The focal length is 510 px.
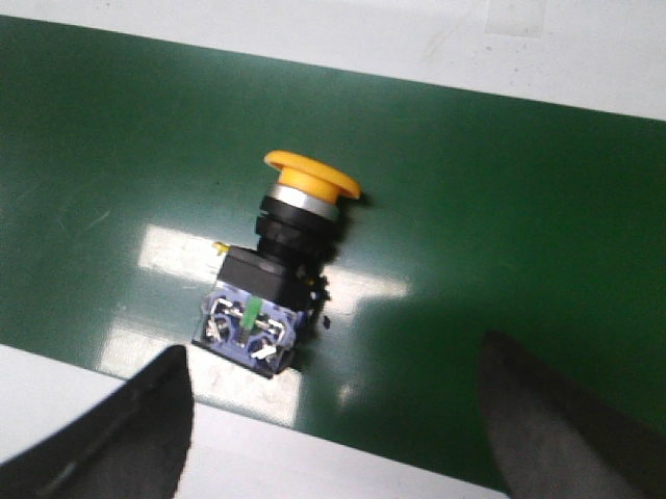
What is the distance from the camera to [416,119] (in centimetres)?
20.9

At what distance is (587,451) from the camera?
0.072 metres

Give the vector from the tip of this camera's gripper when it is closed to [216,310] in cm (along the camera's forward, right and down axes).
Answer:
(5.5, -4.1, -0.8)

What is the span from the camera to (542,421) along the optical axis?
8.7cm

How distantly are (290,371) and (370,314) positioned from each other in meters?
0.039

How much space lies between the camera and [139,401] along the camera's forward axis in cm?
8.8

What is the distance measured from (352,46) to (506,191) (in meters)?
0.089

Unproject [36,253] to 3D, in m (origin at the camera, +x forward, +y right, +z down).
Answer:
(0.220, -0.128, 0.006)

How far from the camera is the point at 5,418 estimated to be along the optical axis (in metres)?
0.214

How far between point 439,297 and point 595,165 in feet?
0.257

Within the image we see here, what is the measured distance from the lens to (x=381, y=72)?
0.214 metres

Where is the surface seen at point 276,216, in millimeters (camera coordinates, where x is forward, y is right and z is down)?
(176, -21, -8)

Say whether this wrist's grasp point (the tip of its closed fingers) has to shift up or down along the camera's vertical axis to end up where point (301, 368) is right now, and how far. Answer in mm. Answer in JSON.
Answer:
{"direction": "down", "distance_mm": 19}

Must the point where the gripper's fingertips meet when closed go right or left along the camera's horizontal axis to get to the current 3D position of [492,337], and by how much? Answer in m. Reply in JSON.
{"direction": "right", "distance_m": 0.033}

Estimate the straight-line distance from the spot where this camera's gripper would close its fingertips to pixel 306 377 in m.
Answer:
0.086

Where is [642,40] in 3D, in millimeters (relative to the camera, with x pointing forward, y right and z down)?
(204, 121, -79)

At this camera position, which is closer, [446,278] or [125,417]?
[125,417]

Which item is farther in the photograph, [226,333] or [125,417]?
[226,333]

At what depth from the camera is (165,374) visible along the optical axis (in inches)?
3.89

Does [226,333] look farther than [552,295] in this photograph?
No

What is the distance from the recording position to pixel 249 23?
227 millimetres

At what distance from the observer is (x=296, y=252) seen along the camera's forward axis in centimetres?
17.7

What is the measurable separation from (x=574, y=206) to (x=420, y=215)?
58 millimetres

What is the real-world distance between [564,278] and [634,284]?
24 mm

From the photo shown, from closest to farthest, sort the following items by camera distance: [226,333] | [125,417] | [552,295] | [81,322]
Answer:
[125,417]
[226,333]
[552,295]
[81,322]

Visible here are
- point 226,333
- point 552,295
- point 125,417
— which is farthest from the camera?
point 552,295
